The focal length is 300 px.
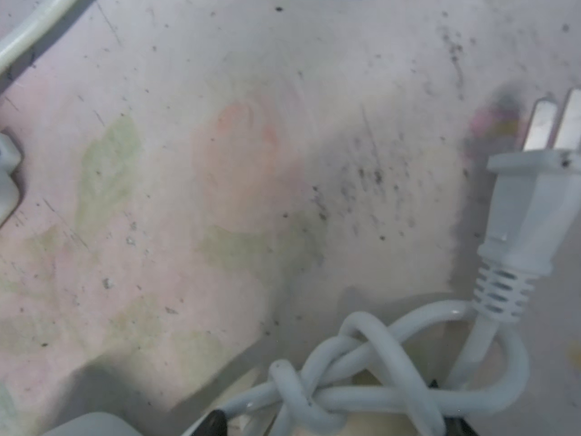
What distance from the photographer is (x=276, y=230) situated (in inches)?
4.58

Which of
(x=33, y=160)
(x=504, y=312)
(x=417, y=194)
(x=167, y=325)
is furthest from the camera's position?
(x=33, y=160)

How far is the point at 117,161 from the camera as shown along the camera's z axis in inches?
5.55

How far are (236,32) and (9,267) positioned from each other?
0.141 meters

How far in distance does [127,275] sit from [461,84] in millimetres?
145

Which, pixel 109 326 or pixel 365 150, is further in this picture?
pixel 109 326

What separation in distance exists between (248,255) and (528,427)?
0.109 m

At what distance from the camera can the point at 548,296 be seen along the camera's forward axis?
0.086m

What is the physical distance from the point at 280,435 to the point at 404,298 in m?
0.058

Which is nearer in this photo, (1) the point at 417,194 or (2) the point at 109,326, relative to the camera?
(1) the point at 417,194

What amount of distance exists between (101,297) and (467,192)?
0.492 ft

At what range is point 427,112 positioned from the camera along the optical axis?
104 millimetres

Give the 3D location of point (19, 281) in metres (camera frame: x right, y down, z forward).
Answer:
(-0.121, 0.028, 0.152)

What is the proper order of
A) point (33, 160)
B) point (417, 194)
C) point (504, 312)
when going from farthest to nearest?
point (33, 160)
point (417, 194)
point (504, 312)

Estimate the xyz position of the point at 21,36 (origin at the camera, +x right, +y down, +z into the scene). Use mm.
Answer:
(-112, -71, 151)

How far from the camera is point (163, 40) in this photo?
140 millimetres

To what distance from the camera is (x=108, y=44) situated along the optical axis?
0.486 ft

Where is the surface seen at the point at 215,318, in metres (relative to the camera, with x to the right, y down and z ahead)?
(-0.029, 0.037, 0.120)

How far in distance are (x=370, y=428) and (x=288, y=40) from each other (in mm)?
136

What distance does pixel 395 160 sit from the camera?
0.105 m

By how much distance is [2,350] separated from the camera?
0.496 ft

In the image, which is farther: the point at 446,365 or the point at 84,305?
the point at 84,305

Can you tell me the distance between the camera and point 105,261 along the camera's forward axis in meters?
0.138
